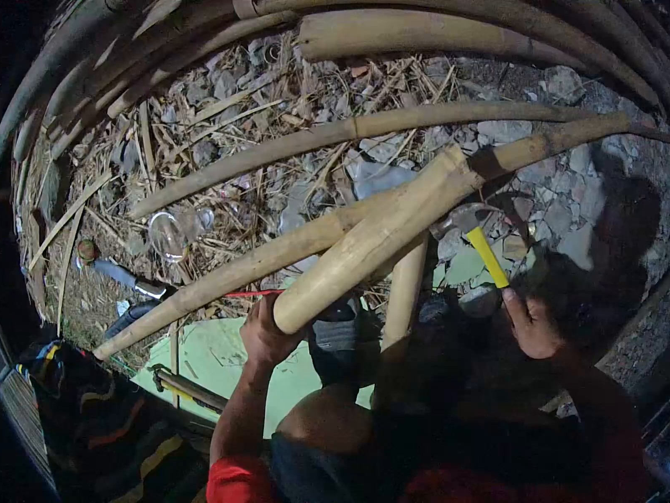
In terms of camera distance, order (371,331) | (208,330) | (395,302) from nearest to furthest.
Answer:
1. (395,302)
2. (371,331)
3. (208,330)

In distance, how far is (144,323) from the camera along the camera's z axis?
57.1 centimetres

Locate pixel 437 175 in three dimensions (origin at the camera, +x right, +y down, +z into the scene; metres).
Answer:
(0.128, -0.097, 0.297)

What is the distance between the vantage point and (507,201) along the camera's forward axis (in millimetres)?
411

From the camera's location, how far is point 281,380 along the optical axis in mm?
575

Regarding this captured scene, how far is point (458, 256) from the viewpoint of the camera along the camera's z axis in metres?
0.489

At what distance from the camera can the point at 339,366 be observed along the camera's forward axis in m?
0.534

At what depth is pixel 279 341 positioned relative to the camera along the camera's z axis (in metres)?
0.435

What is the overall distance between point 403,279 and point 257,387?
1.063 ft

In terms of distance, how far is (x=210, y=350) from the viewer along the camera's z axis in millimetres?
591

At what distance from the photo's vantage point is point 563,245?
41.6cm

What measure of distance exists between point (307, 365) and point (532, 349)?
18.36 inches

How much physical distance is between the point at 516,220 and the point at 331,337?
0.447 m

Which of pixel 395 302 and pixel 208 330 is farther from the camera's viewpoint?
pixel 208 330

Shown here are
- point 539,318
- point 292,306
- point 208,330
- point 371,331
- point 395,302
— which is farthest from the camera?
point 208,330

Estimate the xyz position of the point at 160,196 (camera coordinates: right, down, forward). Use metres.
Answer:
(-0.363, -0.110, 0.431)

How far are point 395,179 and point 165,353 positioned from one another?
795mm

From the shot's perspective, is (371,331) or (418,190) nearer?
(418,190)

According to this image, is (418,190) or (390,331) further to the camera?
(390,331)

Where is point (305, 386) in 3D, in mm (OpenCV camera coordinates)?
(-77, 312, 537)

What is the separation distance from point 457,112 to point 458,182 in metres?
0.152

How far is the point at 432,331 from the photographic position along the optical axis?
19.44 inches

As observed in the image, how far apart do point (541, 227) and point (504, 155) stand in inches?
8.23
